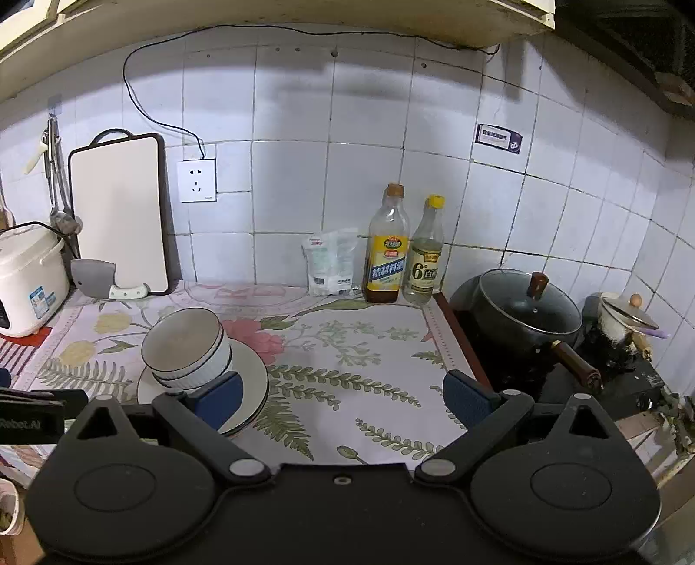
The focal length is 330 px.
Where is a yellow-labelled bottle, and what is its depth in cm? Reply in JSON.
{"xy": [428, 238], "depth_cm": 67.5}
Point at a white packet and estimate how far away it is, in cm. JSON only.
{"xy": [329, 252], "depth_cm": 69.3}
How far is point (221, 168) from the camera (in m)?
0.603
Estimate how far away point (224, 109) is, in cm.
53.3
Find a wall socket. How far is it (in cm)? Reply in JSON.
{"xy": [196, 183], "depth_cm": 61.0}
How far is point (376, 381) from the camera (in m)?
0.536
